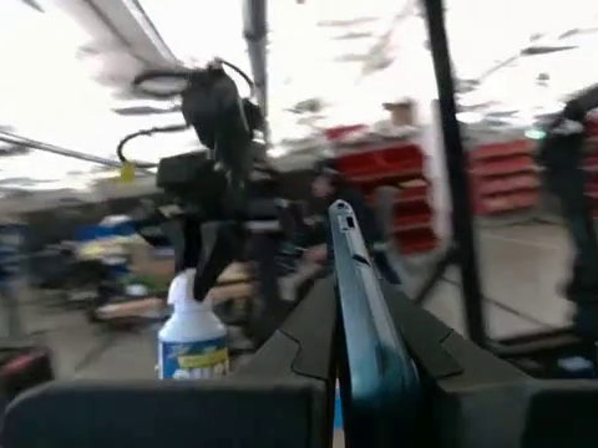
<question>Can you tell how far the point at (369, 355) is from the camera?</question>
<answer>I'd say 66mm.</answer>
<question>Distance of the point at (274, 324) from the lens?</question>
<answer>It's about 732mm away.</answer>
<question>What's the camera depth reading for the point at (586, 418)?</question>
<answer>Roughly 34mm.</answer>
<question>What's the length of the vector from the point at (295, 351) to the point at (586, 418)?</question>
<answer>Just about 41mm.</answer>
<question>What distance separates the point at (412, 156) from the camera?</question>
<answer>Estimated at 4487mm.</answer>
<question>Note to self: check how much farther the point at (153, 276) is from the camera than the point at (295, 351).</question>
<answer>Close to 2376mm.</answer>
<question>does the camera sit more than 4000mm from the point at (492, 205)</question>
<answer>Yep.</answer>
